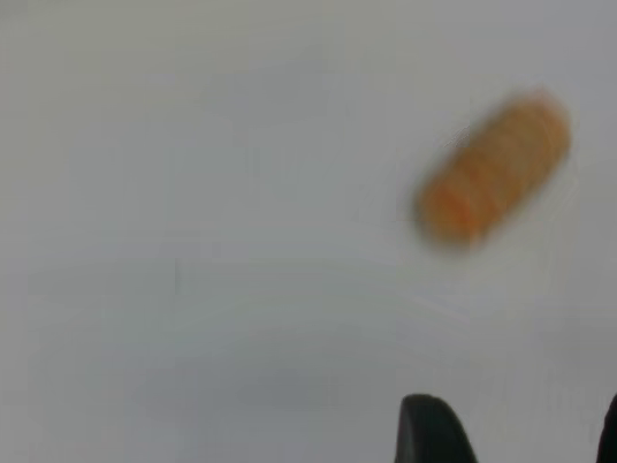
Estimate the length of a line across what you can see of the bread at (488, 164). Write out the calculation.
Real size: about 6.3 cm
Endpoints: (465, 140), (524, 202)
Apparent size = sqrt((524 - 465)^2 + (202 - 140)^2) = 86 px
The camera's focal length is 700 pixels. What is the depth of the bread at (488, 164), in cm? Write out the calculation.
Depth = focal length * real size / apparent size = 700 * 6.3 / 86 = 51.3 cm
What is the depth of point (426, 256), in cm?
52.1
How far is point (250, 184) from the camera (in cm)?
56.1
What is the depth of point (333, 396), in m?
0.47
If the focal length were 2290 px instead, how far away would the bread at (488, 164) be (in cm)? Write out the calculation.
Depth = focal length * real size / apparent size = 2290 * 6.3 / 86 = 167.8 cm
